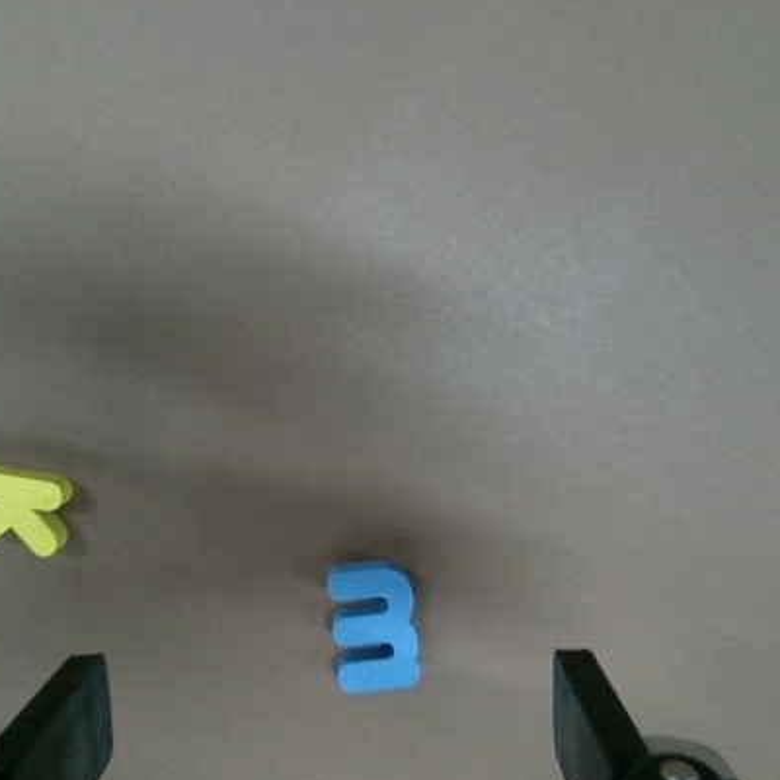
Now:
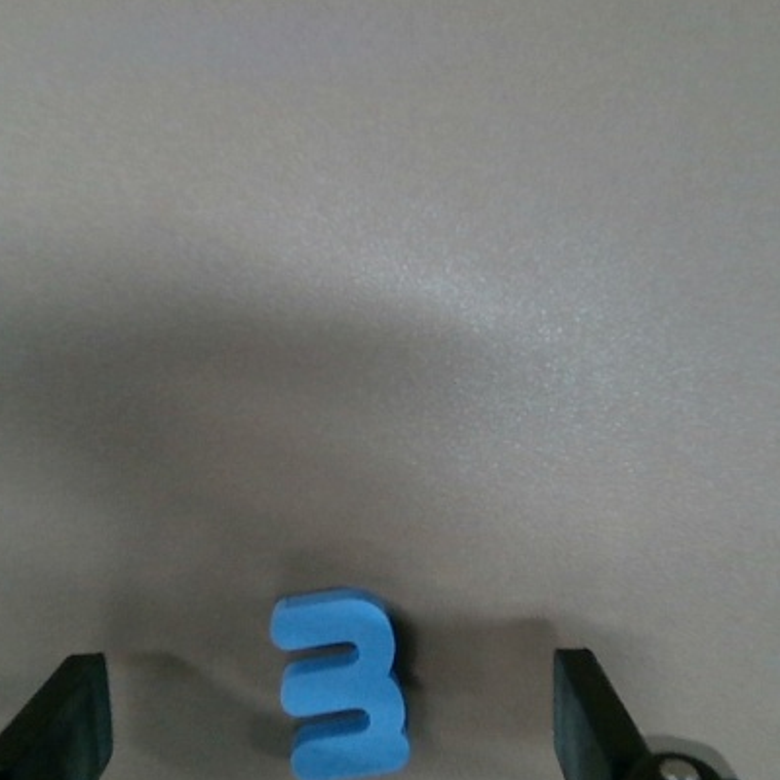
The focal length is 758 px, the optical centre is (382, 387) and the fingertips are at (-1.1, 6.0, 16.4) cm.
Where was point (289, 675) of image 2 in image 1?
[338, 618]
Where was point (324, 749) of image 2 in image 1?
[361, 669]
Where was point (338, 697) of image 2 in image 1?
[372, 634]
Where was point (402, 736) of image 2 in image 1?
[416, 663]
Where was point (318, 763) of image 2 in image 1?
[357, 678]
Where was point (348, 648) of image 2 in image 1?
[380, 602]
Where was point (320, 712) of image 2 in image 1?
[359, 644]
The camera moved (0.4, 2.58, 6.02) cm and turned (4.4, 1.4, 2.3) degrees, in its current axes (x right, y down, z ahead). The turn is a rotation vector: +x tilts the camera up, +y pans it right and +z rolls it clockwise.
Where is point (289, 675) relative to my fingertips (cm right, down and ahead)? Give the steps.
Match in image 1: (338, 618)
Lens distortion: small
Corrected for the turn = (338, 618) rotated by (-4.4, -1.4, -2.3) degrees = (329, 686)
Shift in x = 329 - 289 = 40 px
Pixels from centre = 329 - 382 = -53 px
Depth = (focal length * move right - pixels from centre * move ahead) / shift = (758 * 0.4 - (-53) * 6.02) / 40 = (303.2 - (-319.06)) / 40 = 622.26 / 40 = 15.6 cm
Right of the camera = (x - centre x) * depth / focal length = (289 - 382) * 15.6 / 758 = -1.9 cm
Down from the camera = (y - centre y) * depth / focal length = (675 - 387) * 15.6 / 758 = 5.9 cm
From the fingertips = (right, down, depth) - fingertips = (-1.9, 5.9, 15.6) - (-1.1, 6.0, 16.4) = (-0.8, -0.1, -0.8) cm
Between the fingers? yes
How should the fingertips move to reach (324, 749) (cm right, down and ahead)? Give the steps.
Match in image 1: (361, 669)
Lens distortion: small
Corrected for the turn = (361, 669) rotated by (-4.4, -1.4, -2.3) degrees = (354, 739)
Shift in x = 354 - 324 = 30 px
Pixels from centre = 354 - 382 = -28 px
Depth = (focal length * move right - pixels from centre * move ahead) / shift = (758 * 0.4 - (-28) * 6.02) / 30 = (303.2 - (-168.56)) / 30 = 471.76 / 30 = 15.7 cm
Right of the camera = (x - centre x) * depth / focal length = (324 - 382) * 15.7 / 758 = -1.2 cm
Down from the camera = (y - centre y) * depth / focal length = (749 - 387) * 15.7 / 758 = 7.5 cm
From the fingertips = (right, down, depth) - fingertips = (-1.2, 7.5, 15.7) - (-1.1, 6.0, 16.4) = (-0.1, 1.5, -0.7) cm
Between the fingers? maybe
